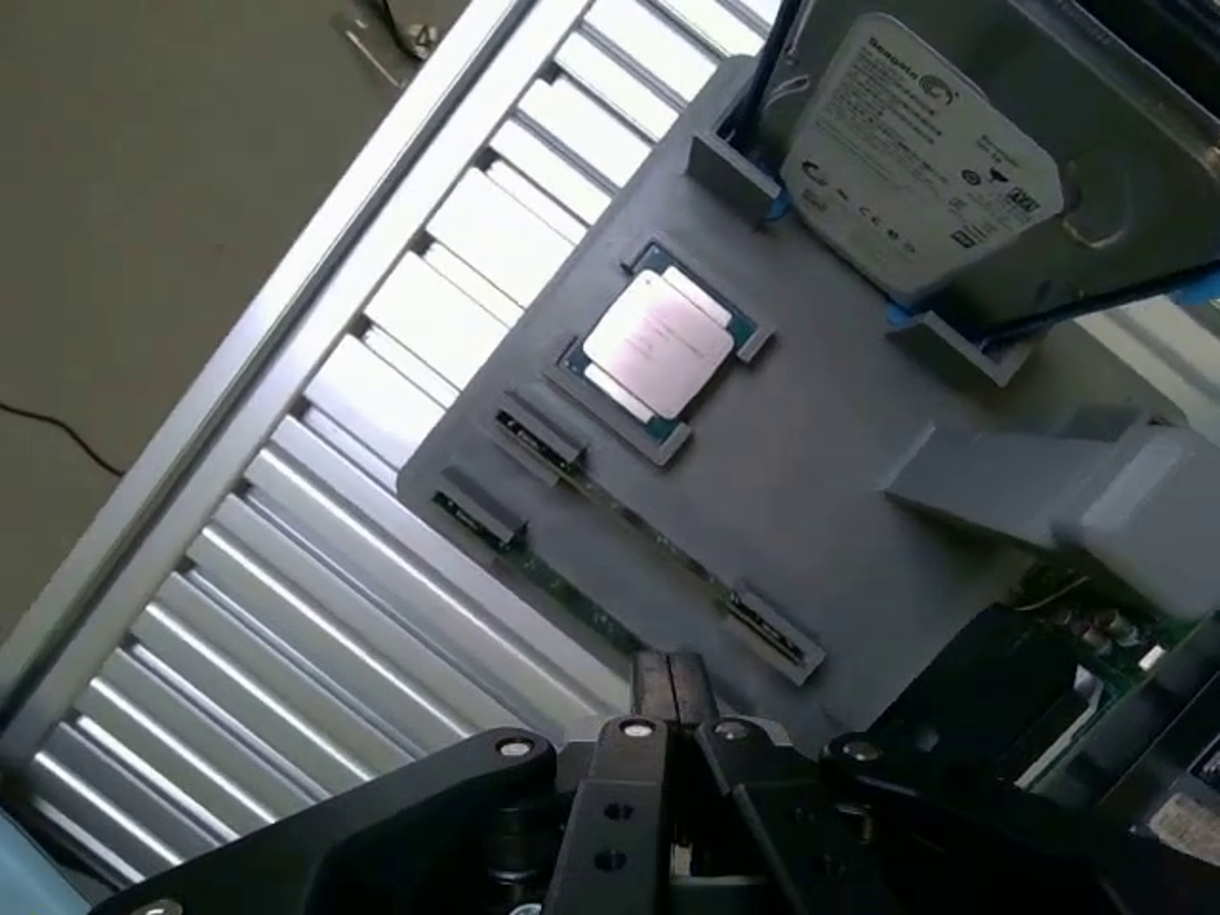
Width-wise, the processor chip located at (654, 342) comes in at 4.3 centimeters.
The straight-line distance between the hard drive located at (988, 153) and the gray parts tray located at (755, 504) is 14.5 centimeters.
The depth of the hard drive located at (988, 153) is 16.2 centimeters.
